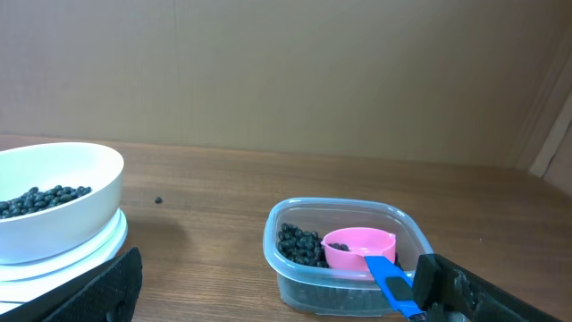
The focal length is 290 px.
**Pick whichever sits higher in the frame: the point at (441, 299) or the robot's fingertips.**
The robot's fingertips are higher in the frame.

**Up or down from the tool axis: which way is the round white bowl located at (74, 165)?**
It's down in the gripper's frame.

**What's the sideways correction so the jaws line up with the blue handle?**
It comes to 8 centimeters to the right.

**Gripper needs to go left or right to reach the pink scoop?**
Right, no doubt.

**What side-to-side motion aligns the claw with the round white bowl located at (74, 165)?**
Looks like 27 centimeters to the left.

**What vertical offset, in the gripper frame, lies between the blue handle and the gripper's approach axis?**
The blue handle is 11 centimeters down.

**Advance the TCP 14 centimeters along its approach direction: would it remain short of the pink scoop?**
Yes

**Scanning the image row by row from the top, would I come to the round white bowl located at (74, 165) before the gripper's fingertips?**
Yes.

